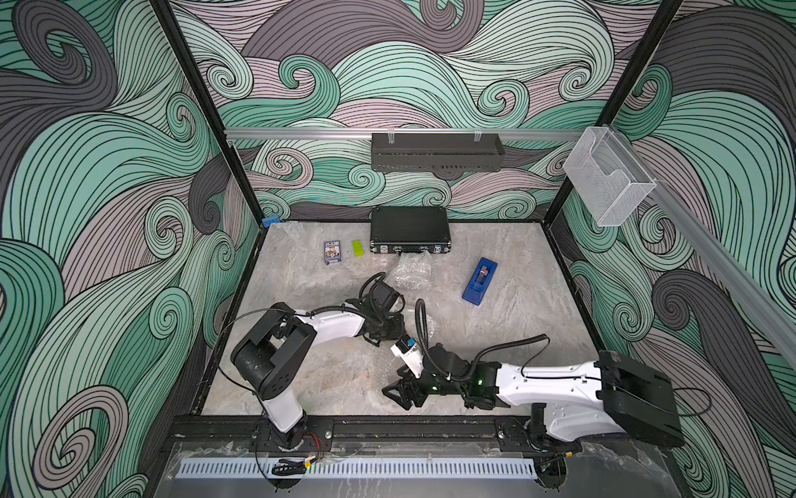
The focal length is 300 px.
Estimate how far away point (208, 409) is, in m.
0.793
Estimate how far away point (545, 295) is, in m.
1.022
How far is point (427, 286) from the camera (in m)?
0.969
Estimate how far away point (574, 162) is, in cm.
99.7
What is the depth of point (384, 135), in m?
0.944
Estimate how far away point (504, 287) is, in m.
1.038
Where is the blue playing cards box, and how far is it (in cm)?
(332, 249), 112.0 cm
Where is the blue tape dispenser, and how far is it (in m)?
(483, 275), 0.998 m
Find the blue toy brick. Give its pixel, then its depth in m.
(267, 221), 1.246 m
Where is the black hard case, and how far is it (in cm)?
(400, 229), 114.6 cm
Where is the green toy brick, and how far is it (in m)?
(358, 247), 1.139 m
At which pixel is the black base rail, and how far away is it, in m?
(193, 435), 0.764 m
